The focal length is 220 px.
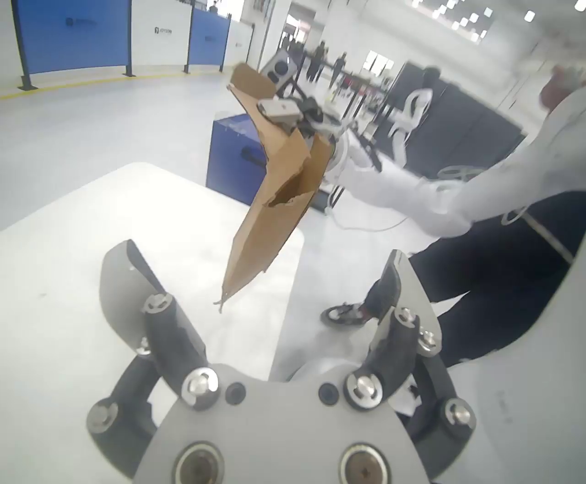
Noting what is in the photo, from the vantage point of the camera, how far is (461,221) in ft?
1.51

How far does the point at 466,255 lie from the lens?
69.7 cm

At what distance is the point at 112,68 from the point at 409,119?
4.01 m

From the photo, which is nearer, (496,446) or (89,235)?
(496,446)

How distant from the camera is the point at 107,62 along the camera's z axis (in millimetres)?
2578

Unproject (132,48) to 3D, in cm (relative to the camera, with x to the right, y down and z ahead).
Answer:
(-211.9, -268.7, 280.7)

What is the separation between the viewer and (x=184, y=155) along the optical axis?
2.05 metres

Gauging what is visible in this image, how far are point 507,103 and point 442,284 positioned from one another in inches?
272.96

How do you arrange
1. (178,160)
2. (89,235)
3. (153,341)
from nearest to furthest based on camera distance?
(153,341)
(89,235)
(178,160)

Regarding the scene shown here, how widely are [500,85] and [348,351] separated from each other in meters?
7.45

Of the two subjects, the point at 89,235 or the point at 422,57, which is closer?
the point at 89,235

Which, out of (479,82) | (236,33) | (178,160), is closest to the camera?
(178,160)

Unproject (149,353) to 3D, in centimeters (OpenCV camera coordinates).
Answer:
(-4.6, 3.8, 7.3)

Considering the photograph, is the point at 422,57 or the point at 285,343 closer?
the point at 285,343

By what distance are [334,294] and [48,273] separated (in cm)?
139.1

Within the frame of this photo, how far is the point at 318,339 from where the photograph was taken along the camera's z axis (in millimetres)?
1222

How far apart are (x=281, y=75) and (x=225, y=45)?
5613 mm

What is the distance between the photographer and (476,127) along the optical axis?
10.808 feet

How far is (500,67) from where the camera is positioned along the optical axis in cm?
457.9

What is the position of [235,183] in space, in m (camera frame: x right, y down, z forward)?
(-0.186, -0.220, 0.821)

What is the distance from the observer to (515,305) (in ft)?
1.93

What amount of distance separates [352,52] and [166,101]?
528.2 cm

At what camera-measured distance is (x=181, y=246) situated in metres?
0.52
